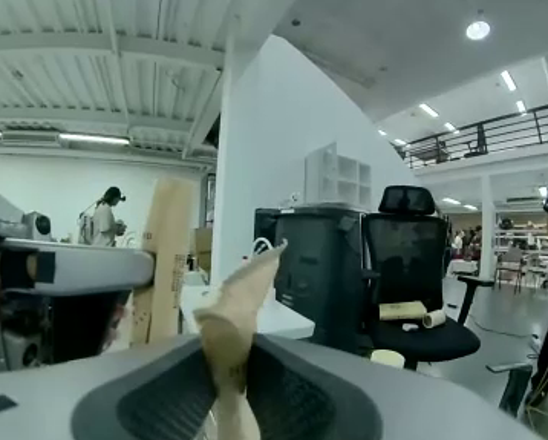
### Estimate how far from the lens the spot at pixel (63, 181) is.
3.28 m

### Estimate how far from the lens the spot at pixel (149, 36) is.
1.62 m

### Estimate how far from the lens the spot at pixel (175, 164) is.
4.39 m

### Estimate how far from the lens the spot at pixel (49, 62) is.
1.54 m

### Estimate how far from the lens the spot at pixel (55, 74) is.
1.75 m

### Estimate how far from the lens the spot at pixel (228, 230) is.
1.55 m

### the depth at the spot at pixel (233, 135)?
1.60 m

